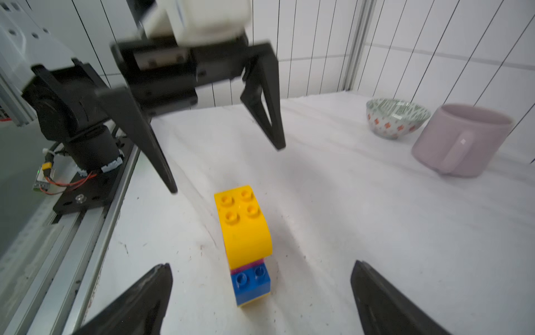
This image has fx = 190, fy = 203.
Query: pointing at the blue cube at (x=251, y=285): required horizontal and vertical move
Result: left 0.8 cm and down 6.6 cm
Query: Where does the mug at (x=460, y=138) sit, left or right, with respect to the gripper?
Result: right
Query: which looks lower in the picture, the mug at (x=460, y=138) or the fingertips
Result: the fingertips
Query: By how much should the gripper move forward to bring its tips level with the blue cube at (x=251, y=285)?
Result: about 3.8 cm
